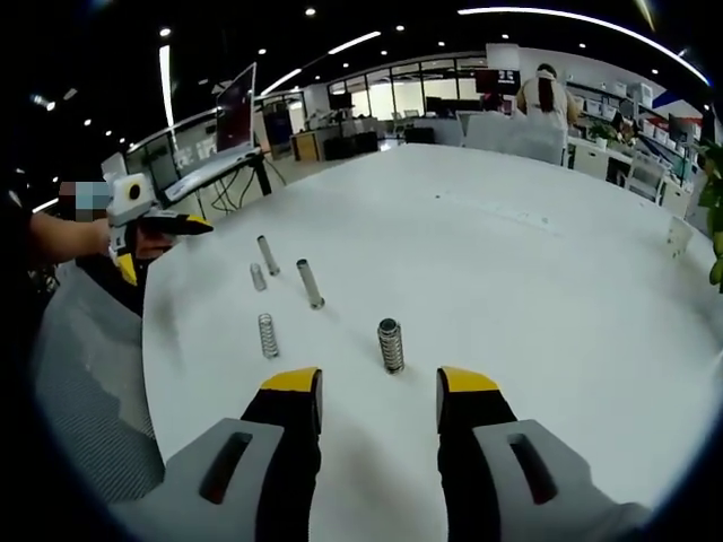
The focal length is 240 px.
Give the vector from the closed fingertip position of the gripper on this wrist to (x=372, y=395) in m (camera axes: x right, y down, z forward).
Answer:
(-0.003, 0.038, 0.041)

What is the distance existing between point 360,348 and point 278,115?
6449 millimetres

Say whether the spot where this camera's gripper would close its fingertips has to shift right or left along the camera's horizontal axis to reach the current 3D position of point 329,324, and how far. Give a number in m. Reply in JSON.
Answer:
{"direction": "left", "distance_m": 0.046}

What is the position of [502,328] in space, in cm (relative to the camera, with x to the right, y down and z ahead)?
(12.3, 5.7, 19.6)

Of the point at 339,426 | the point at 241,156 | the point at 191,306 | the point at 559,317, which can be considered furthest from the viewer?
the point at 241,156

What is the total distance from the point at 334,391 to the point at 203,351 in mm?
168

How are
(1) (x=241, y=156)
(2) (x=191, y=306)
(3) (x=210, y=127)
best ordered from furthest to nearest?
1. (3) (x=210, y=127)
2. (1) (x=241, y=156)
3. (2) (x=191, y=306)

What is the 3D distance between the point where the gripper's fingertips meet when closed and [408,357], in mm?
72

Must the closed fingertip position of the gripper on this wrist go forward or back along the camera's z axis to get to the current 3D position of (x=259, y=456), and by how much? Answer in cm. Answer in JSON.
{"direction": "back", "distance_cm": 7.9}

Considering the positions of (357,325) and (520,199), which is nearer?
(357,325)

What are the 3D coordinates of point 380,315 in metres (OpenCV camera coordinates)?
(0.009, 0.048, 0.235)

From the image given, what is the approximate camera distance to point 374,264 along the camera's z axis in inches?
12.07

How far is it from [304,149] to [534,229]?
534.8 cm

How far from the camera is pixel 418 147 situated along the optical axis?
1032 mm

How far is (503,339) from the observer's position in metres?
0.186

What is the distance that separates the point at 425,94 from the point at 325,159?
9.595 feet

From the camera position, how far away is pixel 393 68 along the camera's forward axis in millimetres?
4464

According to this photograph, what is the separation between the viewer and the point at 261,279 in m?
0.305

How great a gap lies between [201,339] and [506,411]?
307 mm

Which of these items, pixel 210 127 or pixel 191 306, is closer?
pixel 191 306

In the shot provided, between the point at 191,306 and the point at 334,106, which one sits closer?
the point at 191,306

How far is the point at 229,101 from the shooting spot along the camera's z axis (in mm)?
498

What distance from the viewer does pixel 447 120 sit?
3876 mm

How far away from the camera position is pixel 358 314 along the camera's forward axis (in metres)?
0.240

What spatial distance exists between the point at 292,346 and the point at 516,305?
23.1 centimetres

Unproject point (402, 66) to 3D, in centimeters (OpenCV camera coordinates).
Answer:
(78.1, -496.6, 433.4)

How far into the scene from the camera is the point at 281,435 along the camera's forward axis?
58 millimetres
